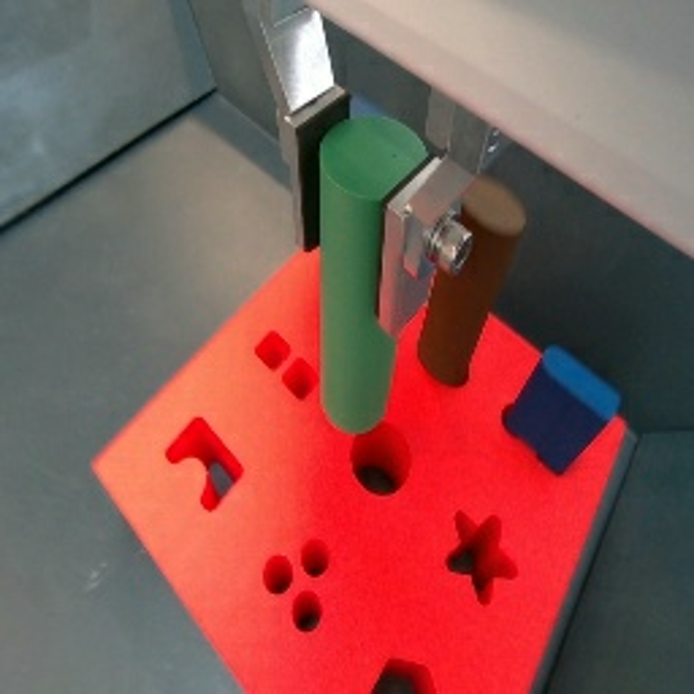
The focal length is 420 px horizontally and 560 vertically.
Question: Camera distance of the cylinder at (x=361, y=275) in millimeters? Just the number.
Answer: 139

Question: Measure the point at (x=562, y=342) to the cylinder at (x=361, y=275), straight line. Use millimeters. Just the number.
Answer: 251

Question: which of the point at (x=117, y=104) and the point at (x=562, y=342) does the camera see from farther away
Answer: point at (x=117, y=104)

Question: Tell me: the point at (x=58, y=426) or the point at (x=79, y=578), which is nearer the camera?
Answer: point at (x=79, y=578)

